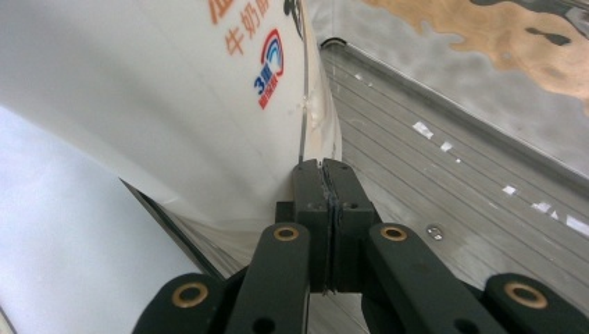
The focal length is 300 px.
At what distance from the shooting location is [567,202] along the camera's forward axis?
0.489 feet

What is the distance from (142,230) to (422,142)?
167 millimetres

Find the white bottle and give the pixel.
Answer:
(174, 89)

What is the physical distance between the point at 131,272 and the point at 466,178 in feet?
0.609

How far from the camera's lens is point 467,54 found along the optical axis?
152 mm

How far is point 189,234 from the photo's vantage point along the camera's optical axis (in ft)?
0.545

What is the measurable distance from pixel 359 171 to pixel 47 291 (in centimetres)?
18.0

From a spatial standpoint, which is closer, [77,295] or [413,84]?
[77,295]

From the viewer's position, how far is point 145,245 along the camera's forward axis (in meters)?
0.166

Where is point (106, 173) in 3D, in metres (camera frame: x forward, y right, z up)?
(0.189, -0.118, -0.004)

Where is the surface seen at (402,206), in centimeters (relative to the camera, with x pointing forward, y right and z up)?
(15.8, 5.7, -2.1)

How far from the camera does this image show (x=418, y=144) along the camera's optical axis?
0.172 metres

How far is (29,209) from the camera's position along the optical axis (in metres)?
0.184

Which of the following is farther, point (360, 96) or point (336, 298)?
point (360, 96)

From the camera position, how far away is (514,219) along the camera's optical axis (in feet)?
0.489

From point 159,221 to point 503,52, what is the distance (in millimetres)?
195

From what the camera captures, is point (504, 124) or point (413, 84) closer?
point (504, 124)

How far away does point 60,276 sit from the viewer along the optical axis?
0.539 feet
